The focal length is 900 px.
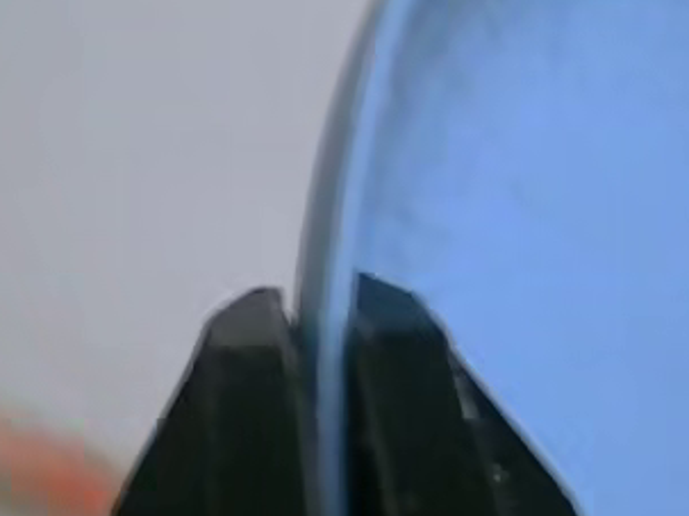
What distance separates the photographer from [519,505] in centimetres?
6.9

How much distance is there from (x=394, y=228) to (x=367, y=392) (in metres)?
0.05

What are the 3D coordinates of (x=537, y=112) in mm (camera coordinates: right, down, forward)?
(28, -21, 136)

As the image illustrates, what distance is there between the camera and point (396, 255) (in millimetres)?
118

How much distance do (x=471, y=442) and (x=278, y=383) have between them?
0.02m

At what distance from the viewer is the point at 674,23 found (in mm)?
156

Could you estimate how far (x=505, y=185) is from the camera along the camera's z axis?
0.13 m

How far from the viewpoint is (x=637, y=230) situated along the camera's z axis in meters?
0.15

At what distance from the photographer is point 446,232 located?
12.4 centimetres

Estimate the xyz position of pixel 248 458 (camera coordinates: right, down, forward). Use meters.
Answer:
(-0.007, 0.015, 0.068)

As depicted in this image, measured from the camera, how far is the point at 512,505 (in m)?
0.07

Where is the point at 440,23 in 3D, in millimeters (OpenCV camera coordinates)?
(13, -31, 123)

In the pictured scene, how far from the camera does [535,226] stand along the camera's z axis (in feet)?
0.44

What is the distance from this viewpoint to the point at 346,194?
83 millimetres

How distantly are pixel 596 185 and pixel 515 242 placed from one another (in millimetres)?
20

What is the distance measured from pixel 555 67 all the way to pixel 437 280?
4.0cm

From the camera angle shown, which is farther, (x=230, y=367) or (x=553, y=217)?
(x=553, y=217)

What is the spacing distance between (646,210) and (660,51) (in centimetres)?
2.7
